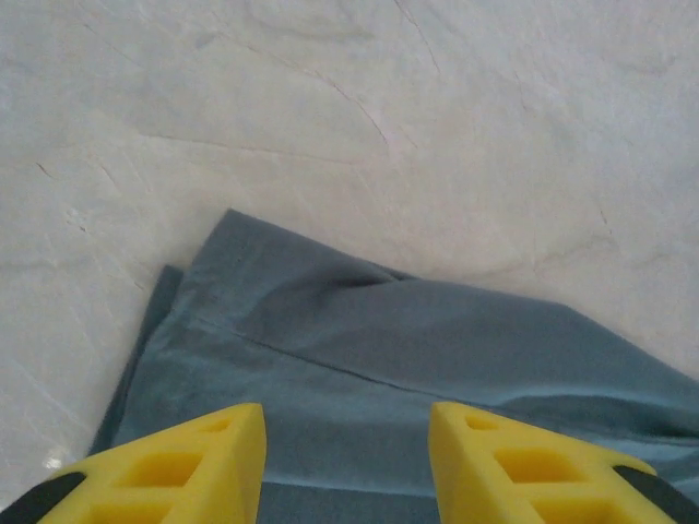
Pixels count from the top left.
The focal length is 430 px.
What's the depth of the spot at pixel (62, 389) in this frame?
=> About 0.171 metres from the camera.
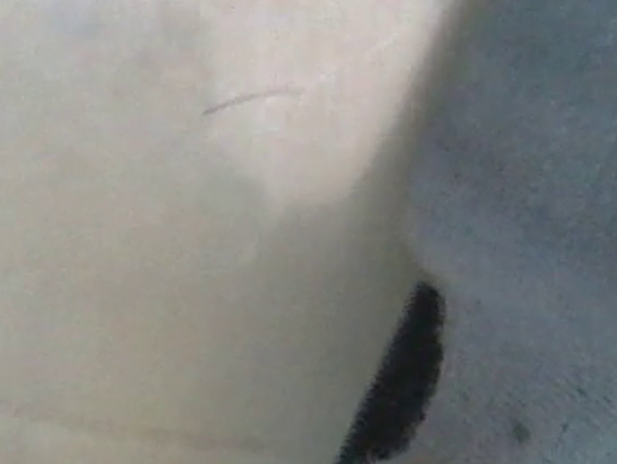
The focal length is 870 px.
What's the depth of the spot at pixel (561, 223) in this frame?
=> About 0.106 metres from the camera.
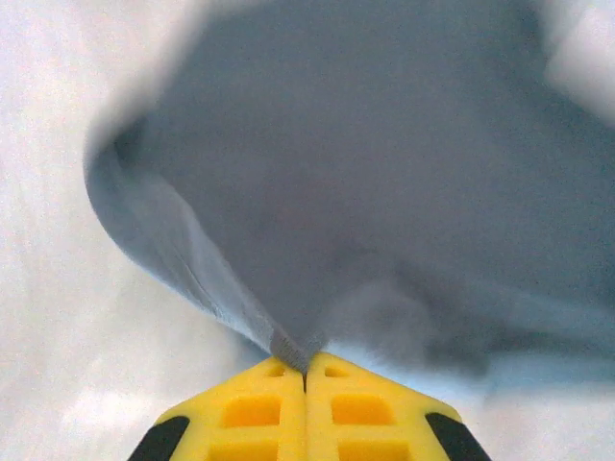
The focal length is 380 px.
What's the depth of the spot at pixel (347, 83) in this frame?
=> About 0.316 metres from the camera.
